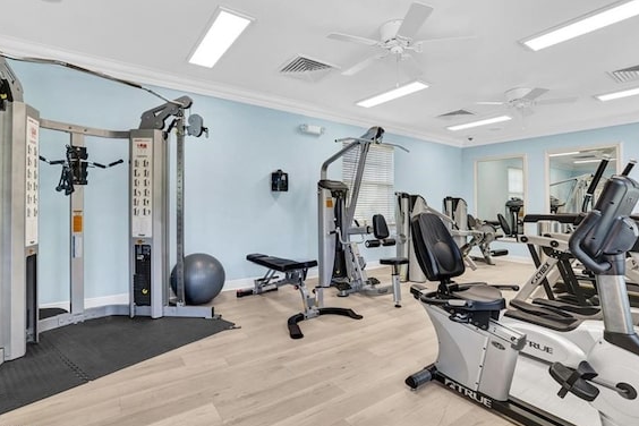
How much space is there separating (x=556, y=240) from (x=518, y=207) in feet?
17.3

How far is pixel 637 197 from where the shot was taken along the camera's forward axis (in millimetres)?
1331

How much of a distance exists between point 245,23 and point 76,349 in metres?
2.94

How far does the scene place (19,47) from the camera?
3.14 metres

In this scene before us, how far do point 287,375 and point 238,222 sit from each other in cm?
258

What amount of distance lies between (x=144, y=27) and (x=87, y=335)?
270 centimetres

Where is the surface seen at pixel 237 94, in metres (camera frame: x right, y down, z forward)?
(-1.09, -1.59, 4.38)

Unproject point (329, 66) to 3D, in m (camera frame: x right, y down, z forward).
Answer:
(0.11, -1.64, 3.64)

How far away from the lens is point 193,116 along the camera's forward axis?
335 cm

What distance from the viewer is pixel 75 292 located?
315 cm

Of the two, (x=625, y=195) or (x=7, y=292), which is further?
(x=7, y=292)

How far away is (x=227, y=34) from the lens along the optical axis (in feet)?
9.88

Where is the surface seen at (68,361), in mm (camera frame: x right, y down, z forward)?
(-1767, 1047, 2378)

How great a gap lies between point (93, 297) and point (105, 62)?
2519mm

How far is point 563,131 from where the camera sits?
628 centimetres

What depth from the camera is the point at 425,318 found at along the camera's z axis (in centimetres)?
328

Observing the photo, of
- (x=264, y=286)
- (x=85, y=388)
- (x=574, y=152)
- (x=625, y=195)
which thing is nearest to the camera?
(x=625, y=195)

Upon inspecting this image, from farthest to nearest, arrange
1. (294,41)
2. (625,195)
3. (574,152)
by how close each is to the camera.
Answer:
(574,152), (294,41), (625,195)

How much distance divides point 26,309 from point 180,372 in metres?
1.46

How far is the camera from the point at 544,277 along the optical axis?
2949mm

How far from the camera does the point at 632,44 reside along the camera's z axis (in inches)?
120

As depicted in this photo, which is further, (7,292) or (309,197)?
(309,197)

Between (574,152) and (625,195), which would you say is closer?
(625,195)
